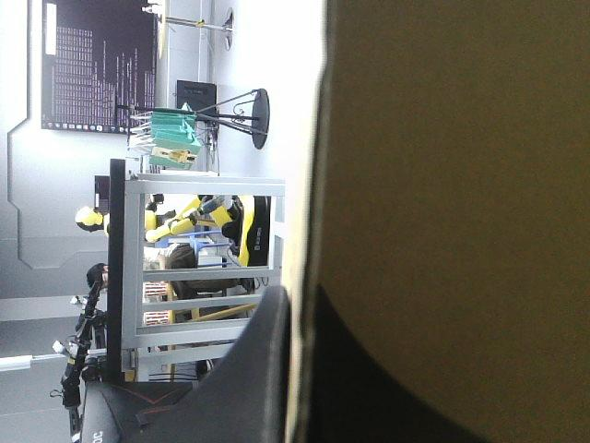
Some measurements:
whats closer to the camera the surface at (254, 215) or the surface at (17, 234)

The surface at (254, 215).

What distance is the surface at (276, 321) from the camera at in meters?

Approx. 0.10 meters.

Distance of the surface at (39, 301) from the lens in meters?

Approx. 4.78 meters.

